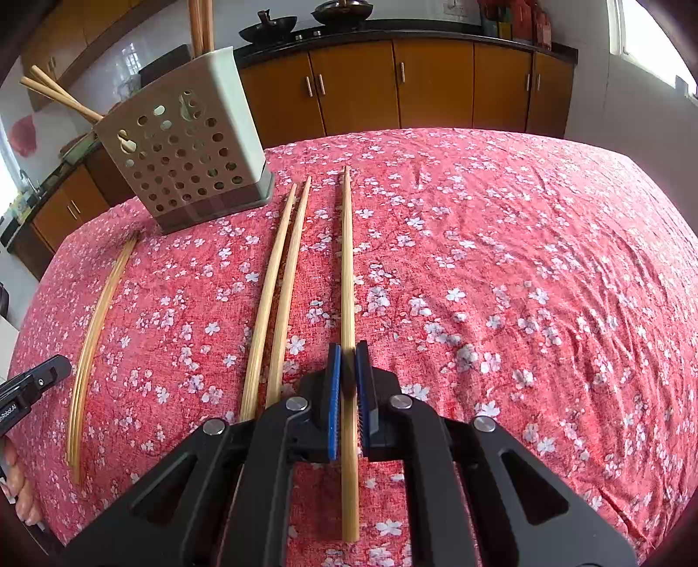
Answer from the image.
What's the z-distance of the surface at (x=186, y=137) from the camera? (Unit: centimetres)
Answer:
15.7cm
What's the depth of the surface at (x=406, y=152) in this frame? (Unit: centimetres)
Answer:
25.0cm
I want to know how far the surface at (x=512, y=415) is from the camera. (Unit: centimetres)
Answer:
9.7cm
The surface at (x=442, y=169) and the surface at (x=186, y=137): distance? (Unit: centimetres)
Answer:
22.1cm
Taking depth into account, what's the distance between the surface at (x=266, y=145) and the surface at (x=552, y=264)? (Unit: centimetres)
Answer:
137.1cm
